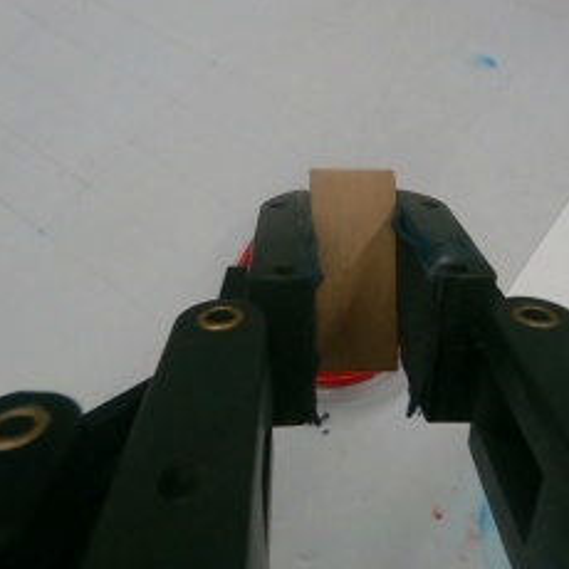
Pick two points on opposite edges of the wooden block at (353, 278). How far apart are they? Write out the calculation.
True span: about 3.6 cm
Edge pixels: (352, 171), (355, 369)
Apparent span = sqrt((355 - 352)^2 + (369 - 171)^2) = 198 px
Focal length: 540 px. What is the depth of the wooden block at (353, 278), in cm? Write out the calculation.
Distance = focal length * true span / apparent span = 540 * 3.6 / 198 = 9.8 cm
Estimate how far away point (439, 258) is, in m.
0.082
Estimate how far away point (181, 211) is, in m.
0.242
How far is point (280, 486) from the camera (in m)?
0.193
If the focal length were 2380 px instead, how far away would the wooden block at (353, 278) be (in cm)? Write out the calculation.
Distance = focal length * true span / apparent span = 2380 * 3.6 / 198 = 43.3 cm
